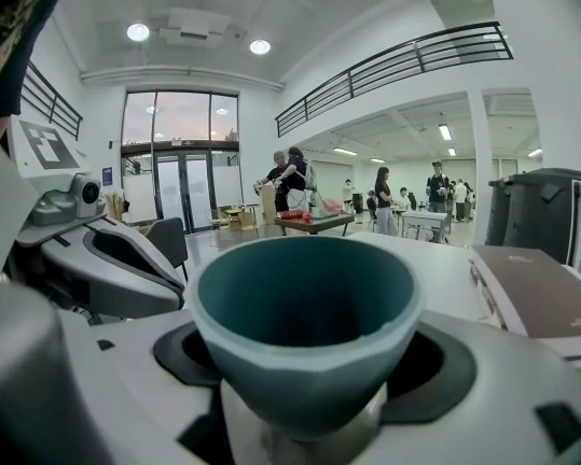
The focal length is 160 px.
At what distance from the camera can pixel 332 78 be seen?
9.558 ft

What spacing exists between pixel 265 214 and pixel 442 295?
5350mm

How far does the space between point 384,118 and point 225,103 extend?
16.376 feet

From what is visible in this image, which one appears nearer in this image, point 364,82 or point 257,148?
point 364,82

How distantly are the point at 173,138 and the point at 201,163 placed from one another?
1.17 meters

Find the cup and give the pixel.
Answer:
(305, 321)

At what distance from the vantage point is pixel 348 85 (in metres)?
2.73

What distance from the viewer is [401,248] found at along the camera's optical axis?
0.40 metres

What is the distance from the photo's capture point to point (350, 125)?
3139mm

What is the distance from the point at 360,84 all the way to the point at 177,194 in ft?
18.26

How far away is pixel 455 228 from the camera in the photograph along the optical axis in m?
3.38

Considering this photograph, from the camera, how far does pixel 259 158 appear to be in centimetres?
537.2

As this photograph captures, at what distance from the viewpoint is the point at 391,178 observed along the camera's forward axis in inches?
227.37

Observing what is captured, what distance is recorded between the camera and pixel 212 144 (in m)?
4.57

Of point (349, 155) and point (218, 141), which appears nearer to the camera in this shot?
point (218, 141)

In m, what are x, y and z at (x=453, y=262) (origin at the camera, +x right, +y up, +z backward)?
(0.365, -0.071, -0.266)

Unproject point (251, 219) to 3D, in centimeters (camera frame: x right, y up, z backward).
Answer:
(-124.4, 42.7, -515.9)
